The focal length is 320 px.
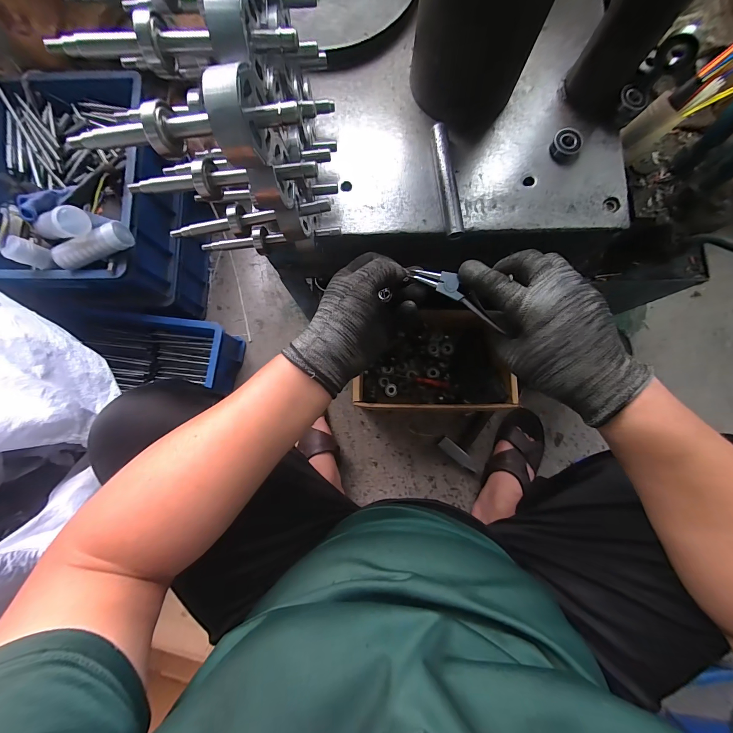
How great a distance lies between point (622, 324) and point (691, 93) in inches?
22.46

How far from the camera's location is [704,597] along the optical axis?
263 millimetres

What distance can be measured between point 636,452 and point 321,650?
0.284 meters

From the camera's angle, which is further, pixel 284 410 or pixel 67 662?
pixel 284 410

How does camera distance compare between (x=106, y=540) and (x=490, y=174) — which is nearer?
(x=106, y=540)

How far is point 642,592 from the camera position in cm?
32.6

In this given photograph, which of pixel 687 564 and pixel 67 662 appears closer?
pixel 67 662

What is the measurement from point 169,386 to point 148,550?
0.166 meters

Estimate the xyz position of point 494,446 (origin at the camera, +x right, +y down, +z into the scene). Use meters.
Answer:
(0.321, 0.200, 0.804)

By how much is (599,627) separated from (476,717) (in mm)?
245

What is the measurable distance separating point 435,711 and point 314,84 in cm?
62.1

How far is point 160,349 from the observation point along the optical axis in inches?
30.74

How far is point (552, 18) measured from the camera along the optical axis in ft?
1.407

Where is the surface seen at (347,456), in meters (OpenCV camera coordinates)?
(-0.048, 0.225, 0.802)

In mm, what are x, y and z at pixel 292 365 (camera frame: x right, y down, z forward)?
(-67, -1, 288)

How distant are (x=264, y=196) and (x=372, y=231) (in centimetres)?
16.8

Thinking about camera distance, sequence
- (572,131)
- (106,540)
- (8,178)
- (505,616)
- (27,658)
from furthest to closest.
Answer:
(8,178)
(572,131)
(505,616)
(106,540)
(27,658)

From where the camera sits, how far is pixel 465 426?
31.22 inches

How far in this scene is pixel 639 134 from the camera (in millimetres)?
433

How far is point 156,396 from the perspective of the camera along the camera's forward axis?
0.346 metres

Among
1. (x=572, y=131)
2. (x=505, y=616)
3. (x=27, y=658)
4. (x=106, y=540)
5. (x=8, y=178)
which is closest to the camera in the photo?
(x=27, y=658)

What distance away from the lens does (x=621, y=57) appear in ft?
1.153

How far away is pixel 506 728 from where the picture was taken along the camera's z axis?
190 mm
